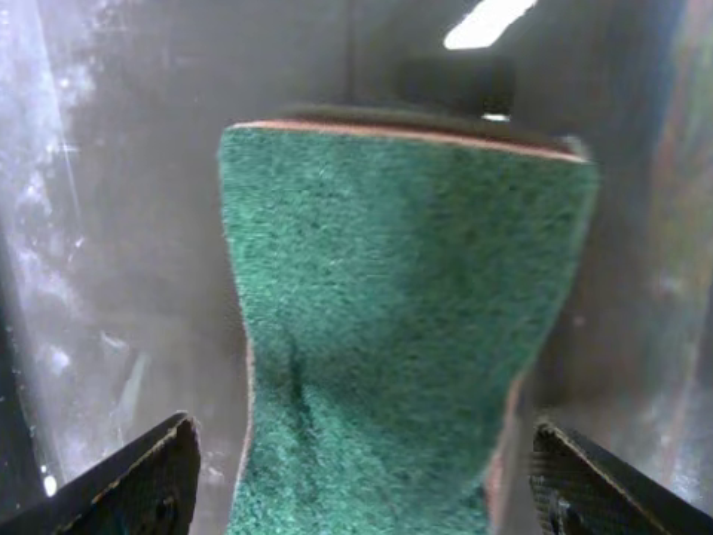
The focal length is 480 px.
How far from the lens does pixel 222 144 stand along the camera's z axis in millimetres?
74

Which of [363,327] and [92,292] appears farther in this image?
[92,292]

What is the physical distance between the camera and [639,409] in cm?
10.5

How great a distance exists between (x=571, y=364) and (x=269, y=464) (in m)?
0.066

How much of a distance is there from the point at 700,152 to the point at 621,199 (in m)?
0.016

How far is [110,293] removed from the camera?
11.5cm

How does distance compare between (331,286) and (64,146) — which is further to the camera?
(64,146)

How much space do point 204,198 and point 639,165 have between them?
0.287 ft

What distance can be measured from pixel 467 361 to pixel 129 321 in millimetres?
82

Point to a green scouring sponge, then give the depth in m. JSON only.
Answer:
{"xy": [404, 297], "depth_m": 0.075}

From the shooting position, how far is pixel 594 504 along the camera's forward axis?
0.070 metres

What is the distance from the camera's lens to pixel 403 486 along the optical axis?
8.5 cm

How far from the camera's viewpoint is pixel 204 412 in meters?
0.121

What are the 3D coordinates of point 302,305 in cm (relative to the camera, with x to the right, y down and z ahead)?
(-0.9, 0.6, 7.8)

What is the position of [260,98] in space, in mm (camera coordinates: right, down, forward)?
(-19, -34, 96)

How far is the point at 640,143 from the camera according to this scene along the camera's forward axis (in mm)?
88

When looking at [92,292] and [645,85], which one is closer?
[645,85]

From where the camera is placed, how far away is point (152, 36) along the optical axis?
9.5 centimetres
